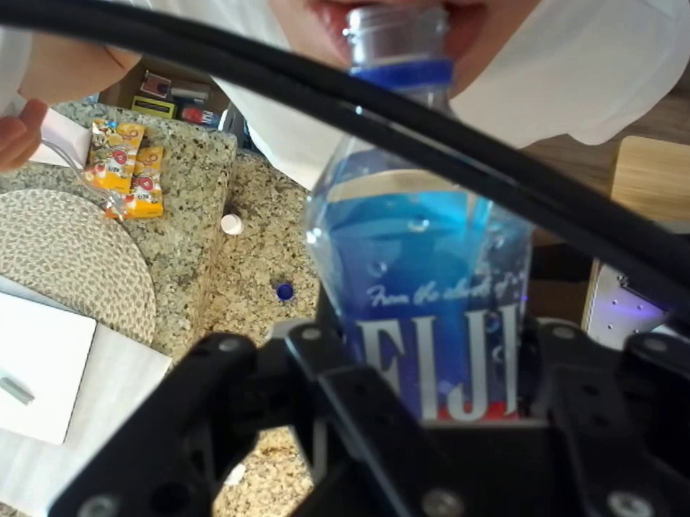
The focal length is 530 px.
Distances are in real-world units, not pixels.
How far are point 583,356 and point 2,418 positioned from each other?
35.28 inches

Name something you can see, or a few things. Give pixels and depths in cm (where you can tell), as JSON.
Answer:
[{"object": "lips", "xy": [466, 32]}, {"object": "uncapped FIJI bottle", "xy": [417, 266], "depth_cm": 12.9}]

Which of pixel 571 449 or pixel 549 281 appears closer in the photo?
pixel 571 449

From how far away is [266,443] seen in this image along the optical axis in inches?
36.58

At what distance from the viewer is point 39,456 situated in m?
0.774

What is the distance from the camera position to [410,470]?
7.5cm

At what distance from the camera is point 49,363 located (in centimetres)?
77.8

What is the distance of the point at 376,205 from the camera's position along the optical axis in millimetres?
129

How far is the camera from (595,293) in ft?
2.855

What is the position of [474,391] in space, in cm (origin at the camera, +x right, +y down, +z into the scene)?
(3.2, 3.3, 13.4)

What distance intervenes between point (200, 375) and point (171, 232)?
745 mm

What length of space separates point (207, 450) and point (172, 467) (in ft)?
0.056

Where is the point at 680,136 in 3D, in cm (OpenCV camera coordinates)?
(113.0, -41.2, 184.7)

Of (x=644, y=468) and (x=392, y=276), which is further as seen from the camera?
(x=392, y=276)

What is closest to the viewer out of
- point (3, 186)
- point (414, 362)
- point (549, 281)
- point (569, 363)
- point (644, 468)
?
point (644, 468)

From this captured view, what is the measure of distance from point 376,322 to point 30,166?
0.847m

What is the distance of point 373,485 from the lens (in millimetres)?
77

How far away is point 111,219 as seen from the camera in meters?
0.800
